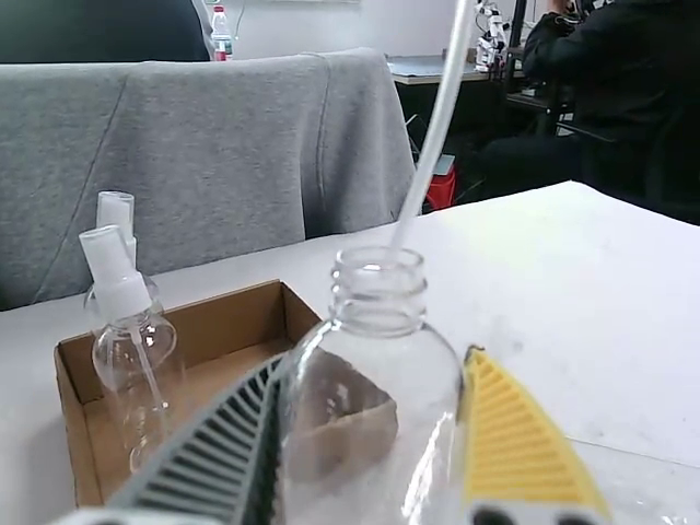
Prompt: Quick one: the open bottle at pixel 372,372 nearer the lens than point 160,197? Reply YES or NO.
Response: YES

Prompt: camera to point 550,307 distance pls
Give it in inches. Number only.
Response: 16.0

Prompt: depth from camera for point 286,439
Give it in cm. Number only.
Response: 10.0

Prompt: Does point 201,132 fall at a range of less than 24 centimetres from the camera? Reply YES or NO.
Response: NO

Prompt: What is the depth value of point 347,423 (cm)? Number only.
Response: 9.8

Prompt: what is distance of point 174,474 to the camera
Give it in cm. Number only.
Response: 8.0

